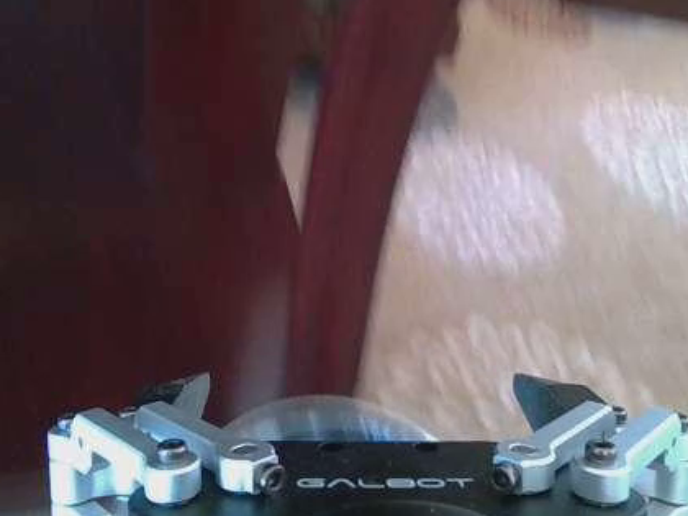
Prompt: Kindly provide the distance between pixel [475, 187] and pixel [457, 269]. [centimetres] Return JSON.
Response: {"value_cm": 20.0}

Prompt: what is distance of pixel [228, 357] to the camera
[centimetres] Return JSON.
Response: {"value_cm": 65.3}

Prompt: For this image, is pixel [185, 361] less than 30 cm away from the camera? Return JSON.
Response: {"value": false}

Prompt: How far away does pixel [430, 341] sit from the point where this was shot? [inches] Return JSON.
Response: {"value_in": 32.2}

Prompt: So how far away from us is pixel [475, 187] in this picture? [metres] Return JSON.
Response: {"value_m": 1.060}

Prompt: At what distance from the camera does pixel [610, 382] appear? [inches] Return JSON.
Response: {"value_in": 32.9}

